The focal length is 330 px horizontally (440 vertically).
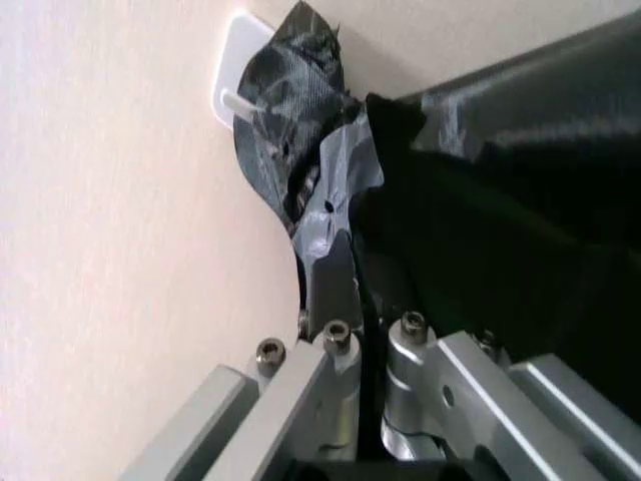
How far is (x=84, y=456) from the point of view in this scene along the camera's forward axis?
0.396 m

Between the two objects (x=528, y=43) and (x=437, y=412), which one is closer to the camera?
(x=437, y=412)

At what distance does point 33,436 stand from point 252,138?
489 mm

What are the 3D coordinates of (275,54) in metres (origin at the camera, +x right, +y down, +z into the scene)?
(-0.018, -0.063, 0.145)

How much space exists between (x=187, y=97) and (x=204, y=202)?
53 mm

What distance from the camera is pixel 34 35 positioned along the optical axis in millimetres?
230

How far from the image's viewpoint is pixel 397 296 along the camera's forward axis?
103 mm

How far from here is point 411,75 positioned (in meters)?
0.162

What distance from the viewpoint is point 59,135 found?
0.251 m

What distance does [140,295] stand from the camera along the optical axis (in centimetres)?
27.6

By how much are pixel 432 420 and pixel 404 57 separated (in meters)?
0.128

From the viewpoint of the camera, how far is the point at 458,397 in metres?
0.073

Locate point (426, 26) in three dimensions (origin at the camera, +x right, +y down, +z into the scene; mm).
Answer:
(51, -76, 152)

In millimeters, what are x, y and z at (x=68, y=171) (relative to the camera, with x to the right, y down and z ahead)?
(-200, -43, 260)

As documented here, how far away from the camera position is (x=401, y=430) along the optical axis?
3.59 inches

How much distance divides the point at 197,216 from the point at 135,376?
165mm

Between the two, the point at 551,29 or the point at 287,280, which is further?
the point at 287,280

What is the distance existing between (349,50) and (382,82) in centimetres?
2.1

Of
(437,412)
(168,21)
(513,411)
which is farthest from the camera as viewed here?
(168,21)

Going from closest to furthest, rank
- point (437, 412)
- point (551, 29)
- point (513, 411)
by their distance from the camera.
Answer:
point (513, 411), point (437, 412), point (551, 29)

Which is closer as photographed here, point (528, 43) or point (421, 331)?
point (421, 331)

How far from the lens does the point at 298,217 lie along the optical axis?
149 mm

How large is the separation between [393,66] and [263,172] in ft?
0.251
